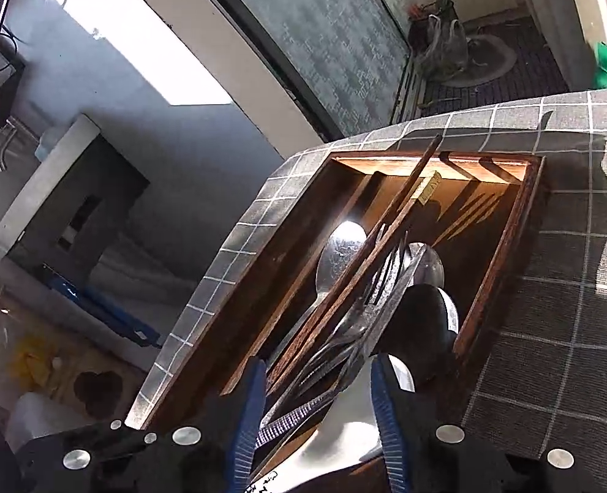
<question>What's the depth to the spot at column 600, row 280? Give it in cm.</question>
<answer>Roughly 14.0 centimetres.</answer>
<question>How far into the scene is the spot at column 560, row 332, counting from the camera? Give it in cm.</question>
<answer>14.1 centimetres, roughly.</answer>
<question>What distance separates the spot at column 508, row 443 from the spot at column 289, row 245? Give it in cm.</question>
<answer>The distance is about 20.1 centimetres.</answer>
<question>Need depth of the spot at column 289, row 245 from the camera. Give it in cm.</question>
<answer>About 28.1 centimetres from the camera.</answer>
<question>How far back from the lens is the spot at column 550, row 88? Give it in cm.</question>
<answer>It's roughly 102.4 centimetres from the lens.</answer>
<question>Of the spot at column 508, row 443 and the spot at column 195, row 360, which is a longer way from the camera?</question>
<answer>That would be the spot at column 195, row 360.</answer>
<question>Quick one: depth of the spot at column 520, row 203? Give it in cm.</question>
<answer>About 16.7 centimetres from the camera.</answer>
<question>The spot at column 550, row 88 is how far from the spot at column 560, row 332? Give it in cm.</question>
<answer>Estimated: 129.8 centimetres.</answer>
